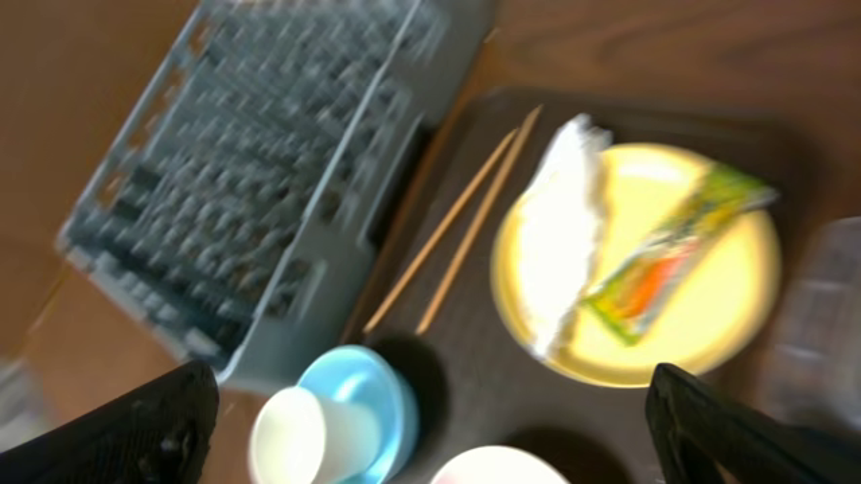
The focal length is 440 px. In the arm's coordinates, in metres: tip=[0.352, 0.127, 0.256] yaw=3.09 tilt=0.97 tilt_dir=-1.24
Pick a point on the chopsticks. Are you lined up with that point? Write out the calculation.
Chopsticks: at (471, 235)
Spot straight below the gripper: (608, 431)
Error right in the picture ≈ -0.093 m
Error up in the picture ≈ 0.167 m
Picture right, in the arm's axes = (cos(yaw), sin(yaw)) = (cos(3.09), sin(3.09)) = (-0.999, 0.052)
Picture up, in the arm's axes = (-sin(yaw), cos(yaw)) = (-0.052, -0.999)
Move = error right × picture right + error up × picture up = -0.093 × (-0.999, 0.052) + 0.167 × (-0.052, -0.999) = (0.084, -0.172) m
New position = tip + move = (0.352, 0.127) + (0.084, -0.172) = (0.436, -0.045) m
Distance to move = √(0.084² + (-0.172)²) = 0.191 m
Lined up (within 0.02 m)? 0.191 ≥ 0.02, so no
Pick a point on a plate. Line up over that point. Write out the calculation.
Plate: at (727, 303)
Spot straight below the gripper: (608, 431)
Error right in the picture ≈ 0.088 m
Error up in the picture ≈ 0.076 m
Picture right, in the arm's axes = (cos(yaw), sin(yaw)) = (cos(3.09), sin(3.09)) = (-0.999, 0.052)
Picture up, in the arm's axes = (-sin(yaw), cos(yaw)) = (-0.052, -0.999)
Move = error right × picture right + error up × picture up = 0.088 × (-0.999, 0.052) + 0.076 × (-0.052, -0.999) = (-0.092, -0.071) m
New position = tip + move = (0.352, 0.127) + (-0.092, -0.071) = (0.260, 0.056) m
Distance to move = √((-0.092)² + (-0.071)²) = 0.116 m
Lined up to begin with (within 0.02 m)? 0.116 ≥ 0.02, so no
